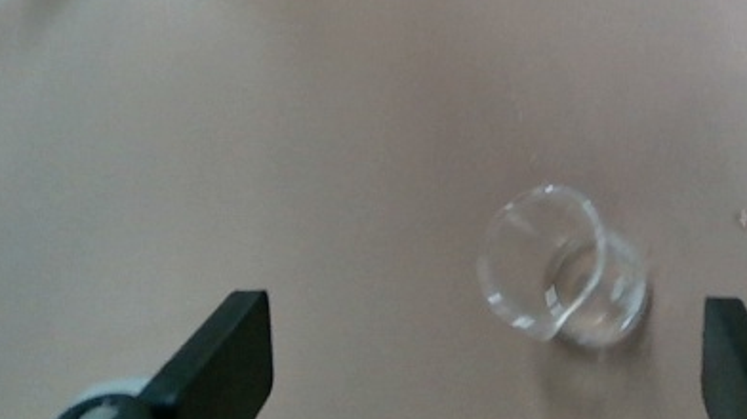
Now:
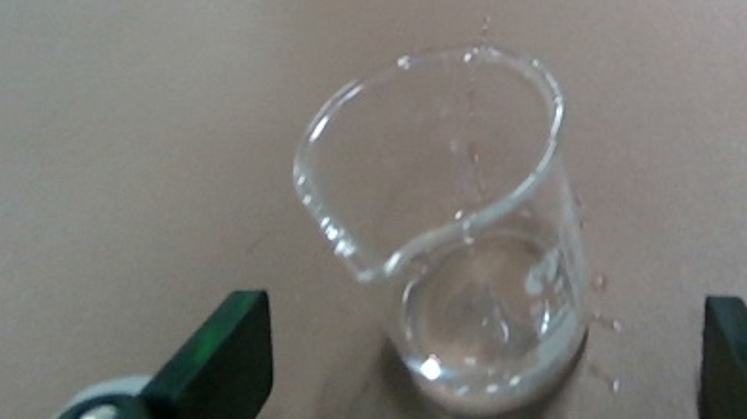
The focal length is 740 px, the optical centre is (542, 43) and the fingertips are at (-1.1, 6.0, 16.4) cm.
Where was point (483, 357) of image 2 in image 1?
[604, 317]
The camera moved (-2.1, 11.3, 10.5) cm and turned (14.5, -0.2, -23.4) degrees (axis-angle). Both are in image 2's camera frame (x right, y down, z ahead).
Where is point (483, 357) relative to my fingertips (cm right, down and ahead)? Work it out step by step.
In image 1: (604, 317)
Lens distortion: small
Corrected for the turn = (604, 317) rotated by (-14.5, 0.2, 23.4) degrees = (444, 555)
Parallax in y = 555 - 357 = 198 px
Pixels from centre = 555 - 43 = 512 px
Depth = (focal length * move down - pixels from centre * move ahead) / parallax = (740 * 11.3 - 512 * 10.5) / 198 = (8362 - 5376) / 198 = 2986 / 198 = 15.1 cm
Right of the camera = (x - centre x) * depth / focal length = (483 - 542) * 15.1 / 740 = -1.2 cm
Down from the camera = (y - centre y) * depth / focal length = (357 - 43) * 15.1 / 740 = 6.4 cm
From the fingertips = (right, down, depth) - fingertips = (-1.2, 6.4, 15.1) - (-1.1, 6.0, 16.4) = (-0.1, 0.4, -1.3) cm
Is that point where the fingertips would close? yes
